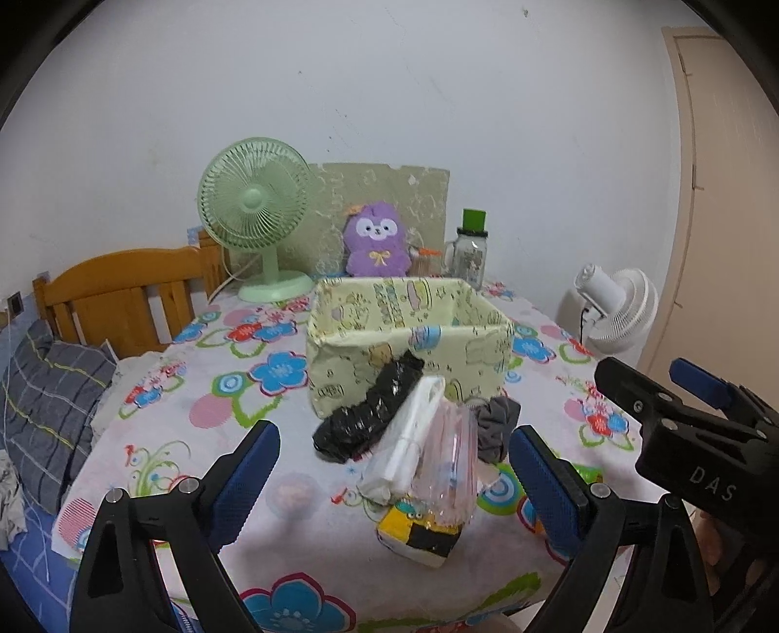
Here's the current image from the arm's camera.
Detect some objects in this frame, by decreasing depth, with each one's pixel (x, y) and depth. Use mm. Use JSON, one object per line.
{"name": "white electric fan", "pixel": [622, 305], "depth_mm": 679}
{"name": "purple plush toy", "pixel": [374, 237], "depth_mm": 616}
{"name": "green electric fan", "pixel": [252, 195], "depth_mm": 421}
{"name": "gray cloth", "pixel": [497, 418], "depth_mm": 232}
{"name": "black plastic bag", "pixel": [347, 433], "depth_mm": 225}
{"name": "white plastic bag roll", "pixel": [388, 474], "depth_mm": 167}

